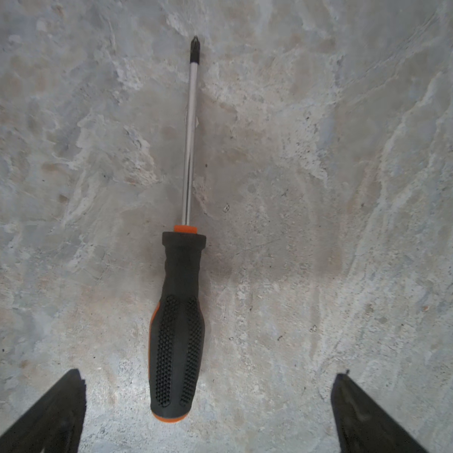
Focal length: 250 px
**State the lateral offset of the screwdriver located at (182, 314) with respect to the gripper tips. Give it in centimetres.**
left 2.6

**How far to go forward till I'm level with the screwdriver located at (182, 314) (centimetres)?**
3.9

